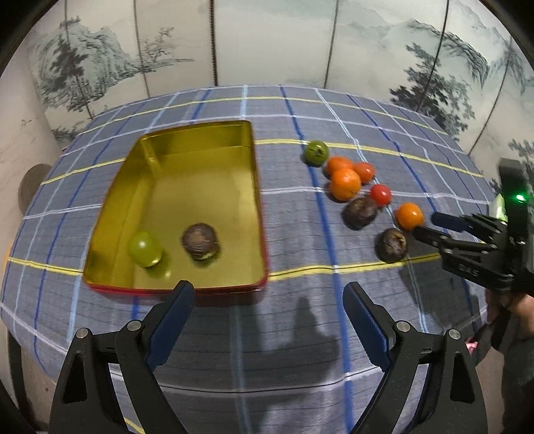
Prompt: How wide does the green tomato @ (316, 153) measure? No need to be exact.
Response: 3 cm

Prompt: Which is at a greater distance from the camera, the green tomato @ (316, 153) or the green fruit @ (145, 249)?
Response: the green tomato

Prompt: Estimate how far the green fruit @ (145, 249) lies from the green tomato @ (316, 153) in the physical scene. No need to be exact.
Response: 24 cm

